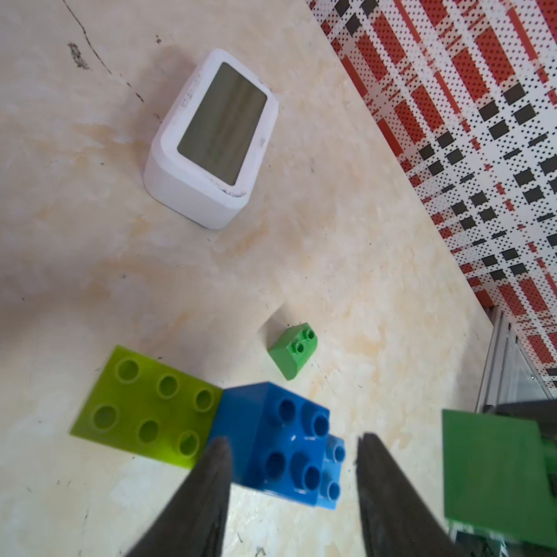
camera to the blue brick at (275, 426) distance pls
A. 10.9 centimeters
B. 88.6 centimeters
C. 21.9 centimeters
D. 44.1 centimeters
=> A
Tell me how far it is between the white clock at (210, 144) and the green brick at (147, 412).
A. 18.4 centimeters
B. 10.7 centimeters
=> A
how long the white clock at (210, 144) is?
A. 14.0 centimeters
B. 28.7 centimeters
=> A
